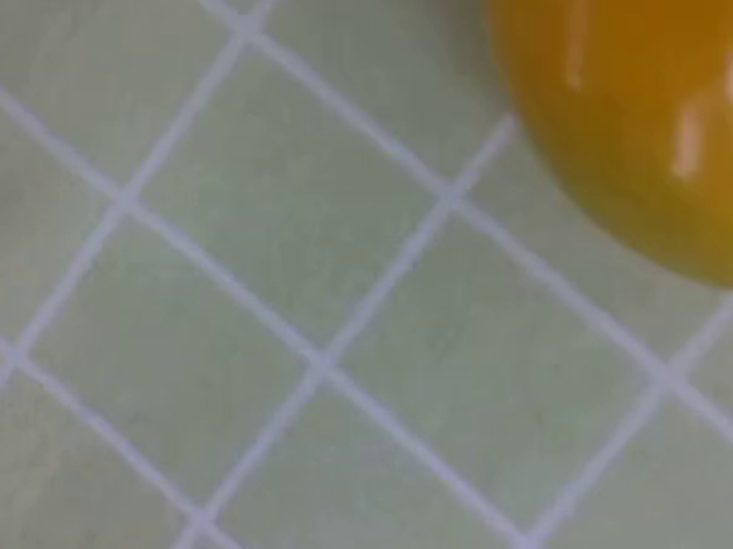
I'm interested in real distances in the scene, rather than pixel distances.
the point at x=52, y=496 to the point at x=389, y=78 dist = 10.5 cm
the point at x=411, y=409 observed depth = 26.9 cm
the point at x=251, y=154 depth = 27.7 cm
